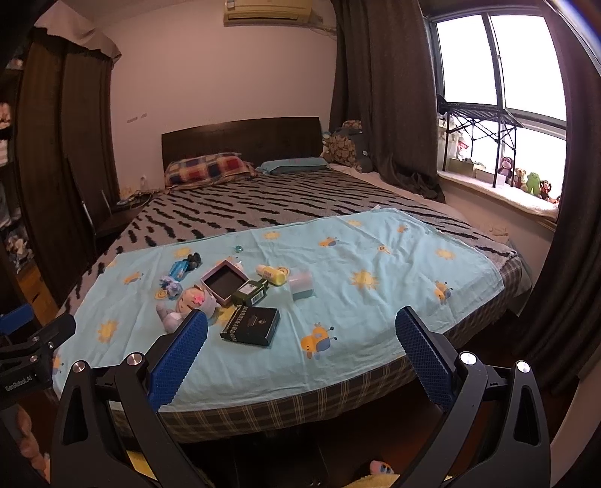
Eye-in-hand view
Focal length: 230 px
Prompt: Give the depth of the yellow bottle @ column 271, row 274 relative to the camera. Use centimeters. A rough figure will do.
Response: 50 centimeters.

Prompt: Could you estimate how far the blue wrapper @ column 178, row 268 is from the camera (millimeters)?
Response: 529 millimeters.

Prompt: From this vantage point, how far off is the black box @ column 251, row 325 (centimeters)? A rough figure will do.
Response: 36 centimeters.

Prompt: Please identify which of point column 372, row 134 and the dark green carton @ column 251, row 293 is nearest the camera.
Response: The dark green carton @ column 251, row 293.

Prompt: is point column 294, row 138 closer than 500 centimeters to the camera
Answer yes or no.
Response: Yes.

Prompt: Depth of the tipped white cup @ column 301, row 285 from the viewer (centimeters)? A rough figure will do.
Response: 45 centimeters.

